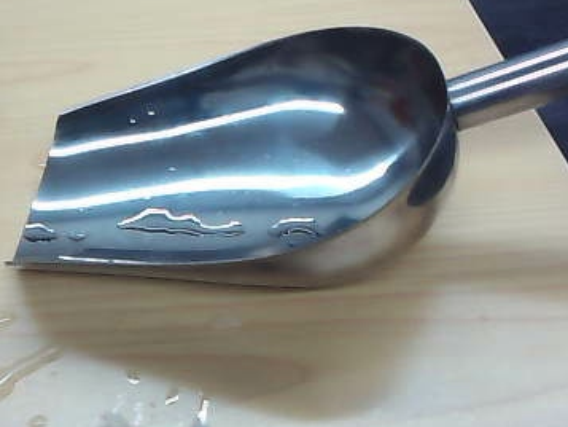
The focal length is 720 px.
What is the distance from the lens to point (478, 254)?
0.874 ft

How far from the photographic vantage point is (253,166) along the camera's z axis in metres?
0.285

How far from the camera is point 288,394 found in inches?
9.03

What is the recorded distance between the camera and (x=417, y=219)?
231 mm

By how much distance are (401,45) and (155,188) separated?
4.32 inches

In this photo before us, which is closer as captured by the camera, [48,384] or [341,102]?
[48,384]

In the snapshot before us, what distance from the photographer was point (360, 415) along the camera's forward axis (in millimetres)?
223

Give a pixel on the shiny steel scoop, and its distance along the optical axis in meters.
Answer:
[248, 158], 0.286 meters

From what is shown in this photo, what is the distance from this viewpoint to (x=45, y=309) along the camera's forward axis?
0.846 ft

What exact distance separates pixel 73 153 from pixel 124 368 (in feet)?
0.324

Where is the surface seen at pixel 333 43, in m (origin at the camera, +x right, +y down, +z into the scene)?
(0.019, -0.067, 0.283)

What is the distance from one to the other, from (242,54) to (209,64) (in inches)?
0.56

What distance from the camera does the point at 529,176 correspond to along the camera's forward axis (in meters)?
0.295

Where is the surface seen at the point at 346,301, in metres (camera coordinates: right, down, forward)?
(0.021, 0.030, 0.254)

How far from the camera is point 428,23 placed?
0.384m

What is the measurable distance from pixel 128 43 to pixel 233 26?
59 millimetres

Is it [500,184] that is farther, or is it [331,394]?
[500,184]

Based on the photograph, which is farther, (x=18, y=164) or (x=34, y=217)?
(x=18, y=164)
